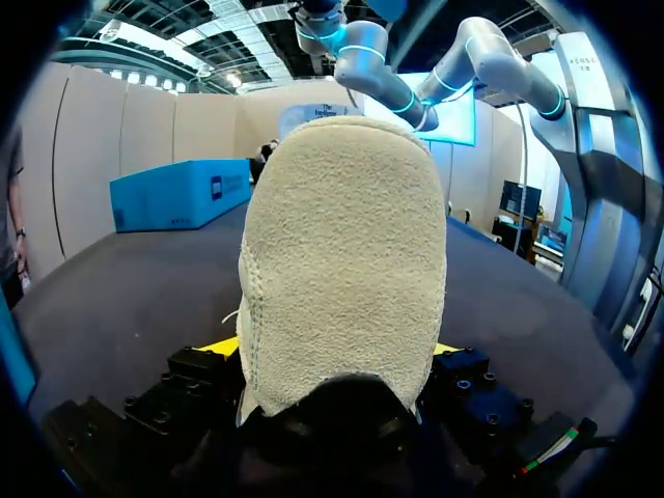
Of the surface at [494, 118] and the surface at [247, 103], which has the smaller depth? Tell me briefly.
The surface at [494, 118], it seems.
Could you estimate how far the surface at [255, 102] is from the camera? Answer in a sentence.
That's 6.8 ft.
From the surface at [204, 178], how far is the surface at [494, 118]? Answer in a sentence.
They're about 9.3 ft apart.
How far is the surface at [204, 178] from where the picture was taken? Answer in a sentence.
It's 1.3 ft away.
between the surface at [310, 375] and the surface at [217, 103] which is further from camera
Tell me briefly.
Probably the surface at [217, 103].
